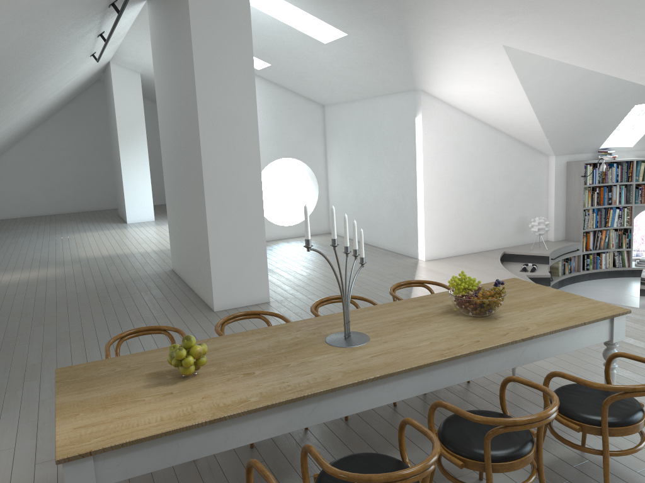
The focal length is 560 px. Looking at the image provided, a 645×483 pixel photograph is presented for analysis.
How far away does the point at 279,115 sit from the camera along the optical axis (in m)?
10.9

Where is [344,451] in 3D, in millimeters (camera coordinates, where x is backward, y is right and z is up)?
(-3558, 138, -1449)

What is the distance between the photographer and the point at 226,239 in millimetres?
6600

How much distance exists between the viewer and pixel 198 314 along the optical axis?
6557 millimetres

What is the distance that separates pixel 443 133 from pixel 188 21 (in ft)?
13.7

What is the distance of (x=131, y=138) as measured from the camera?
569 inches

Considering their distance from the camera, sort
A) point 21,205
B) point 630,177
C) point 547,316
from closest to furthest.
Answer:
point 547,316 < point 630,177 < point 21,205

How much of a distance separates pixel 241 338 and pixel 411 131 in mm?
5949

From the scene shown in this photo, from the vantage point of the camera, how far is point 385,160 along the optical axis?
9.40 m

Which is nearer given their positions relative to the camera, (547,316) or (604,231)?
(547,316)

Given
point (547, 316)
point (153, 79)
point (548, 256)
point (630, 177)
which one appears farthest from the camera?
point (153, 79)

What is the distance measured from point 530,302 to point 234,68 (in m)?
4.24

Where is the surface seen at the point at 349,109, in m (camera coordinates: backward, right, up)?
(-10.33, 0.51, 2.13)

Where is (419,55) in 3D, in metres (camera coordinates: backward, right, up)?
(-7.01, 1.22, 2.13)

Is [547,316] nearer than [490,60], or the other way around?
[547,316]

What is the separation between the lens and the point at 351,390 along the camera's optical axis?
2.77 metres

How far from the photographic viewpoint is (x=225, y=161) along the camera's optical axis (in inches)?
255

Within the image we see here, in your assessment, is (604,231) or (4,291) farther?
(604,231)

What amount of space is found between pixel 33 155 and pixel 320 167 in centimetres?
1058

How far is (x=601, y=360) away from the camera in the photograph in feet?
15.5

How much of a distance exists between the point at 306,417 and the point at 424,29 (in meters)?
4.85

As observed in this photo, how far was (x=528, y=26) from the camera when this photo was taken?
5.38 m

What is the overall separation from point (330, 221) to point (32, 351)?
22.6 ft
